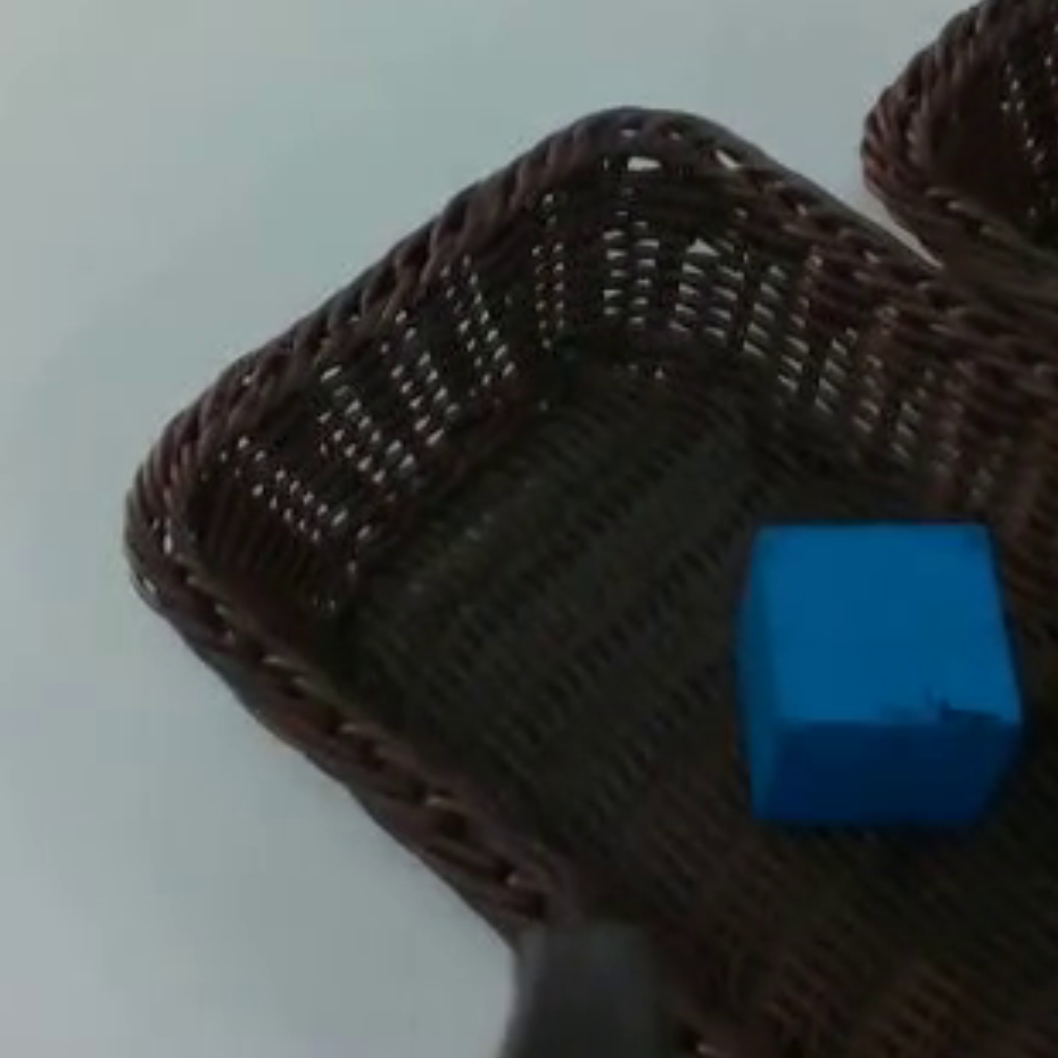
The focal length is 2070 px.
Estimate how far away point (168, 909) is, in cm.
48.1
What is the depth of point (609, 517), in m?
0.520
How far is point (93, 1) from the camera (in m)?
0.651
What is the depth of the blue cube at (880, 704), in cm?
46.8
